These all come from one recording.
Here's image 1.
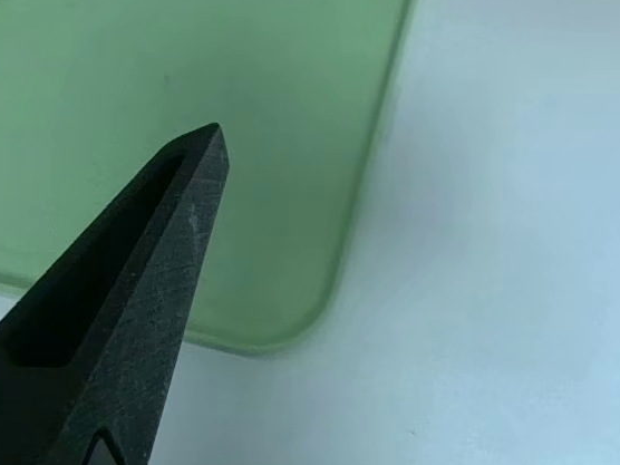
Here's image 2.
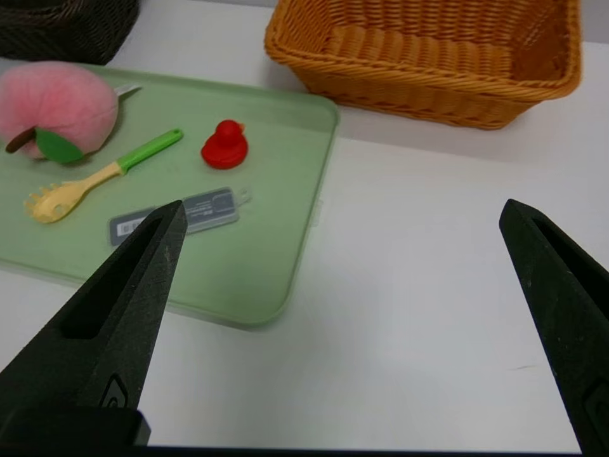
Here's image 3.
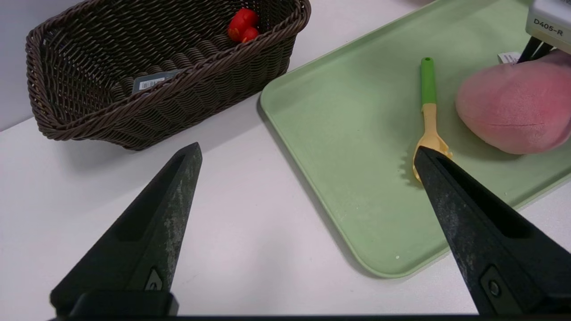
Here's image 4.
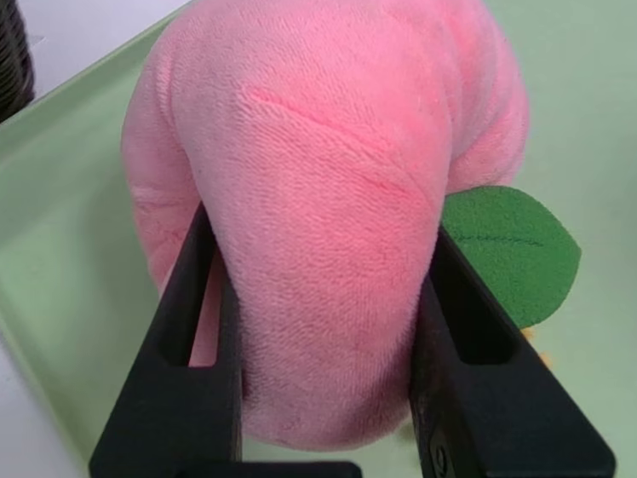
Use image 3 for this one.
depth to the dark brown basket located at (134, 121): 297 mm
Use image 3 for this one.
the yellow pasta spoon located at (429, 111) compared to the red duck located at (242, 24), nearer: the yellow pasta spoon
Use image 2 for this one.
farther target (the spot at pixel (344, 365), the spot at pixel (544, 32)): the spot at pixel (544, 32)
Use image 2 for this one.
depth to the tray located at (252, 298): 367 mm
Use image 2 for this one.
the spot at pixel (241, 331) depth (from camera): 355 mm
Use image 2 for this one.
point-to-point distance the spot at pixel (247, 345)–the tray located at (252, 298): 41 mm
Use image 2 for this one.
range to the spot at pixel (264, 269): 379 mm
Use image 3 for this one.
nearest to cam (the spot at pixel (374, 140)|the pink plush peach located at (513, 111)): the pink plush peach located at (513, 111)
